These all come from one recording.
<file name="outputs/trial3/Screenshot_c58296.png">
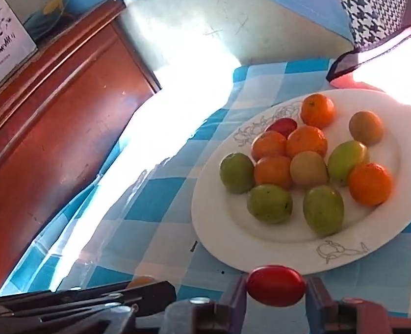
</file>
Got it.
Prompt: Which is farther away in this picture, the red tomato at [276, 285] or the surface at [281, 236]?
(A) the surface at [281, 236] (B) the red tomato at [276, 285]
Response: (A)

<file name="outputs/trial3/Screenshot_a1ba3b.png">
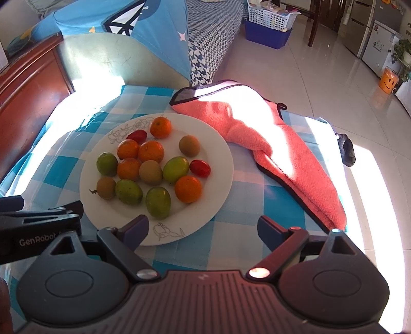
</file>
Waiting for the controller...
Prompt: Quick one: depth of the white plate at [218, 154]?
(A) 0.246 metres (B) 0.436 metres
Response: (A)

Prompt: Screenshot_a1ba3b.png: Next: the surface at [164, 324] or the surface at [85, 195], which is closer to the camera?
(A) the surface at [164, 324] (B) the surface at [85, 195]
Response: (A)

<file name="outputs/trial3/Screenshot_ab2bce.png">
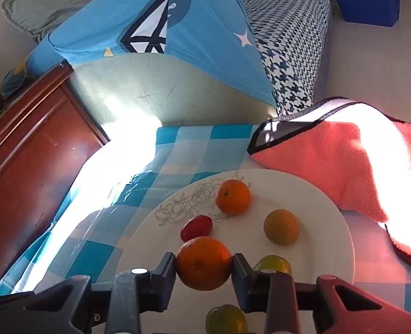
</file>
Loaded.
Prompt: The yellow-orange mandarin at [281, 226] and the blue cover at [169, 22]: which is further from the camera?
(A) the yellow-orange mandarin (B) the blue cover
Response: (B)

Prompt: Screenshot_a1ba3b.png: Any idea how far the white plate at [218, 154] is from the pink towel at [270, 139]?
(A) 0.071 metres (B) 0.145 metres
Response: (A)

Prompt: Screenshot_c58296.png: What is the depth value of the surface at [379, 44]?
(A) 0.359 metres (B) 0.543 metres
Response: (A)

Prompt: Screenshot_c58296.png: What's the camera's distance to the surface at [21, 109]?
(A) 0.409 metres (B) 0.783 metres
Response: (A)

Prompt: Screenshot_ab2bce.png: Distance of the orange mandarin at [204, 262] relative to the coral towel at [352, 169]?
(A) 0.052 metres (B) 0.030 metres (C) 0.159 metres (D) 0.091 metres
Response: (C)

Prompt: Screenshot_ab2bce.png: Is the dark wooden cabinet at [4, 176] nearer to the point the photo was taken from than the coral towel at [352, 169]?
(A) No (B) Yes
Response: (A)

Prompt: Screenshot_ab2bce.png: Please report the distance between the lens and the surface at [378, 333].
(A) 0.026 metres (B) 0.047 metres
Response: (B)

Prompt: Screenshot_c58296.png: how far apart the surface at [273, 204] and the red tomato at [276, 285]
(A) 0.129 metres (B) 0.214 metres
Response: (A)

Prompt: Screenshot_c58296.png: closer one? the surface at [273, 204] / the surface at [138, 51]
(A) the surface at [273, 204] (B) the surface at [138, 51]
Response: (A)

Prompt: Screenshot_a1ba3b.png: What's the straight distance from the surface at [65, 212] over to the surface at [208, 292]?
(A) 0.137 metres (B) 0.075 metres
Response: (A)

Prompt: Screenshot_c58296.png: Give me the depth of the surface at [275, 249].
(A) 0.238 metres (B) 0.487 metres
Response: (A)

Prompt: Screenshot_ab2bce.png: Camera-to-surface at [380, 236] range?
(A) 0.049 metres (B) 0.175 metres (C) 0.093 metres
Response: (B)

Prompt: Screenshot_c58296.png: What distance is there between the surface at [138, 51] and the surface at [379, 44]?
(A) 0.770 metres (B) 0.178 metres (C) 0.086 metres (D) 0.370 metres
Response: (D)

